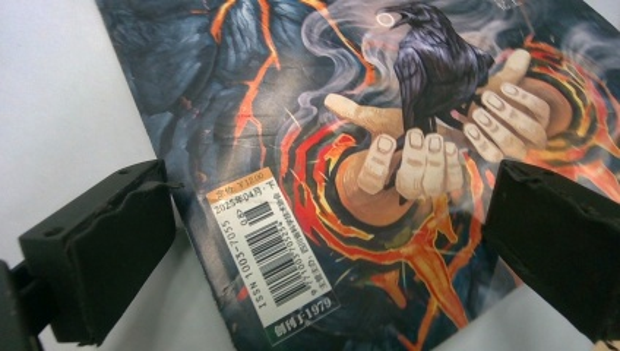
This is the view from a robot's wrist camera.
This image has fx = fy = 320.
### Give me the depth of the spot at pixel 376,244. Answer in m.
0.094

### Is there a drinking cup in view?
No, there isn't one

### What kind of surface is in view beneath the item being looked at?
It is a plain, pale surface, whitish or light grey.

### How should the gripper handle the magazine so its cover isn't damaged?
Grip gently, without creasing it

